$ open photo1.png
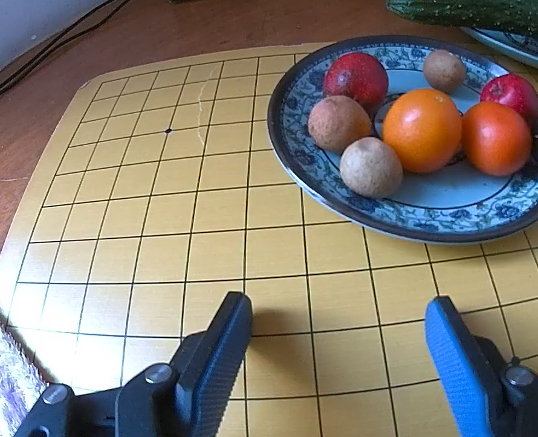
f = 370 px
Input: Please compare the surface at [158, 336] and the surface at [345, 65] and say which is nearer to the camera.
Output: The surface at [158, 336]
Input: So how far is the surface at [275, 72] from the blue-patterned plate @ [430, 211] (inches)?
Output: 5.2 in
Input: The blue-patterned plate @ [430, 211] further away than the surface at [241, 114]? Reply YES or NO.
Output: NO
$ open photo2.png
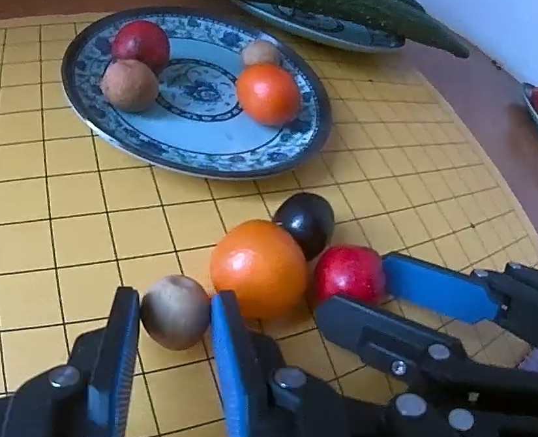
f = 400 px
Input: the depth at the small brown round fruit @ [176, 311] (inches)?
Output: 4.5 in
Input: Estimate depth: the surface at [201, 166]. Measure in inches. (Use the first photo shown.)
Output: 6.9 in
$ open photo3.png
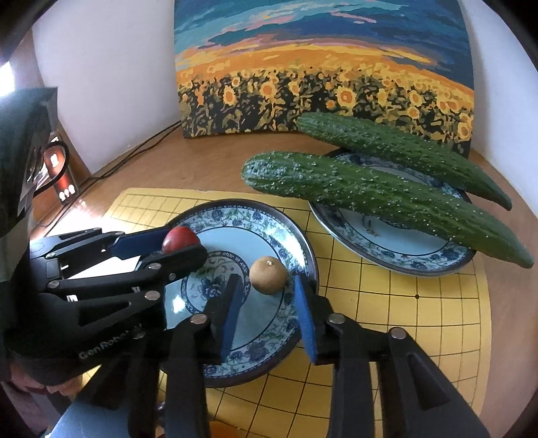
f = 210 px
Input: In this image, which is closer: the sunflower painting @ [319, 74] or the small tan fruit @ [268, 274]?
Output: The small tan fruit
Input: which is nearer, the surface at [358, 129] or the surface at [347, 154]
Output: The surface at [358, 129]
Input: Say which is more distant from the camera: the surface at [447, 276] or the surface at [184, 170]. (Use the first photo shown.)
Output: The surface at [184, 170]
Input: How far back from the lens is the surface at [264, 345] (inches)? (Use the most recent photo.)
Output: 4.3 in
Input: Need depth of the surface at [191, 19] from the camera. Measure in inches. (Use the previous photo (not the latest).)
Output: 9.4 in
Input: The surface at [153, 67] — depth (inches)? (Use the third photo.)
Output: 11.0 in
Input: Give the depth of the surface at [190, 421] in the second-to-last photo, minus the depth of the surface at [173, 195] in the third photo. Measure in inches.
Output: -4.2 in
